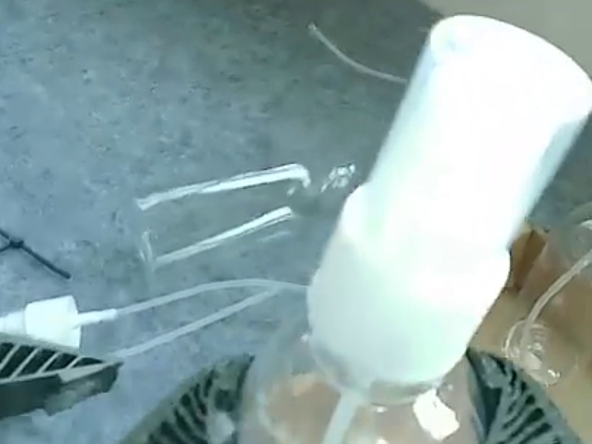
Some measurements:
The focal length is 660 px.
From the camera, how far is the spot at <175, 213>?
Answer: about 34.6 cm
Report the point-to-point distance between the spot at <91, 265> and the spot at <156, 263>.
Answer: about 2.9 cm
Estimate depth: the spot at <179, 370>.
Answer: about 29.2 cm
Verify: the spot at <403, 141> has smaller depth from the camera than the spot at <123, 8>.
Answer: yes
